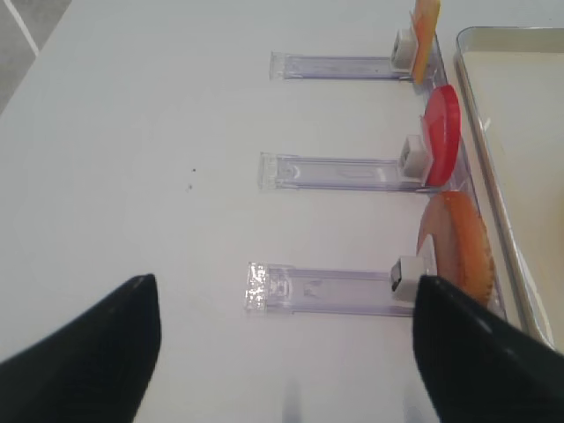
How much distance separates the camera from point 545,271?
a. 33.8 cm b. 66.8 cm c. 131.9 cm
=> a. 33.8 cm
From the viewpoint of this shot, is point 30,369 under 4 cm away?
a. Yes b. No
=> b. No
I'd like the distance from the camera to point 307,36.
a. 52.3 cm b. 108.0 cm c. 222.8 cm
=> a. 52.3 cm
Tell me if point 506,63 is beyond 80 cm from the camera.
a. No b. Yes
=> a. No
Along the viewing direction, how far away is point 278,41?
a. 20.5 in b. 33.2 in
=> a. 20.5 in
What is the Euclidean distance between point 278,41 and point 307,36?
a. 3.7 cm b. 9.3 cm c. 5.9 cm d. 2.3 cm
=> a. 3.7 cm
